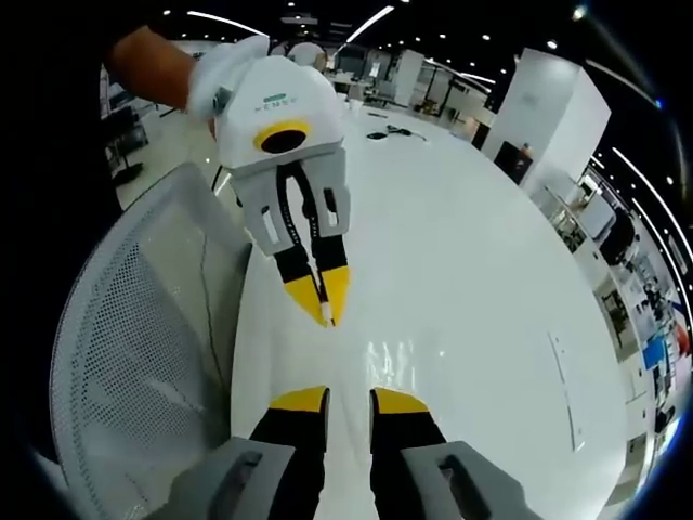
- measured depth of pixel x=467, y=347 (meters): 0.29
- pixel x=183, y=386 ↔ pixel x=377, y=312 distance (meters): 0.25
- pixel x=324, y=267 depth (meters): 0.17
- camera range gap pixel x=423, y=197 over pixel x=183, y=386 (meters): 0.35
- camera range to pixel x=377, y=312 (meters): 0.30
